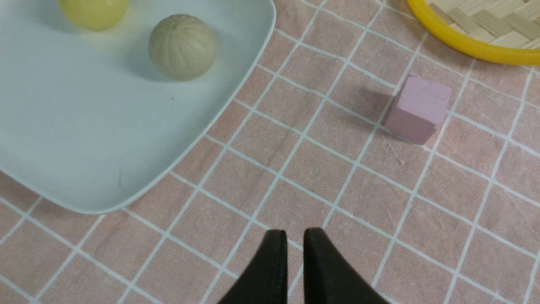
How distant is the pink cube at (419, 108) from the plate at (103, 123) (cm)? Tell me briefly.
~24.6 centimetres
What would you say the width of the pink cube is (cm)? Tell me briefly.
Best guess: 3.8 centimetres.
Camera-to-pink cube range (cm)? Tell me briefly.
Somewhere near 28.3 centimetres.
What's the z-distance of the plate at (103, 123) from the camera (cm)? Tell me briefly.
Close to 30.9 centimetres.
